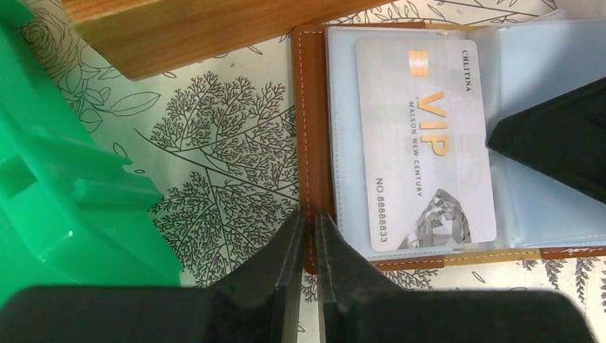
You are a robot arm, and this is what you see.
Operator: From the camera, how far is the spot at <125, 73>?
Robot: 14.7 cm.
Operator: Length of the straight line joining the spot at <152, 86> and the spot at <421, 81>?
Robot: 11.1 cm.
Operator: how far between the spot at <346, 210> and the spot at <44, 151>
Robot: 9.8 cm.
